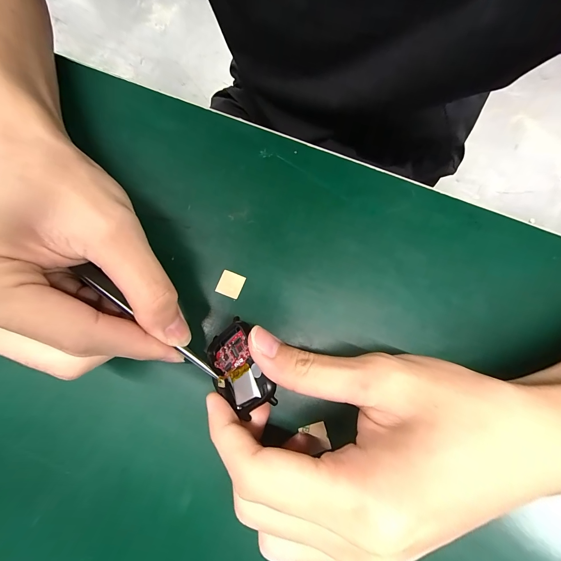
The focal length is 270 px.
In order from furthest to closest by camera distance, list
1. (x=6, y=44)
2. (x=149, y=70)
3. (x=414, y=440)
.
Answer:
1. (x=149, y=70)
2. (x=6, y=44)
3. (x=414, y=440)

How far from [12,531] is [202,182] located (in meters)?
0.223

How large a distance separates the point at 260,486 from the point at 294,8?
34.6 cm

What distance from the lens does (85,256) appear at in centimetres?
11.7

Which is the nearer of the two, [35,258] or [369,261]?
[35,258]

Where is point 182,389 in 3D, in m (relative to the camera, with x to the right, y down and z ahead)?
(-0.058, 0.065, 0.159)

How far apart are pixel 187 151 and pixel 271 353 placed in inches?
6.22

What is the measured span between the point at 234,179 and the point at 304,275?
86 millimetres

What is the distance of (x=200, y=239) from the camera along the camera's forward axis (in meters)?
0.180

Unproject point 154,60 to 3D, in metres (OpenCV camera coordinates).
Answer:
(-0.502, -0.882, 1.052)

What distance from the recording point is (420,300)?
0.177 metres

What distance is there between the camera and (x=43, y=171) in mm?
114

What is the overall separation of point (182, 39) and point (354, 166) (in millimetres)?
1324

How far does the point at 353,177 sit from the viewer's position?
196mm

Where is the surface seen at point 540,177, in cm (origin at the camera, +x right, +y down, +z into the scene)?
(103.1, -40.8, 106.4)

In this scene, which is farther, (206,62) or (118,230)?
(206,62)

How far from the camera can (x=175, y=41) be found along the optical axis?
106.5 cm

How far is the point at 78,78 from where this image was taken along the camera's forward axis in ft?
0.658

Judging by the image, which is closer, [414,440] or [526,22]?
[414,440]

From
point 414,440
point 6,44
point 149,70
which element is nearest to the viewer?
point 414,440

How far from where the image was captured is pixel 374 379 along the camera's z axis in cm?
11.8

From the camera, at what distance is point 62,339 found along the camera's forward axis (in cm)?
10.5

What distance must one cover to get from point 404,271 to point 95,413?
0.684ft
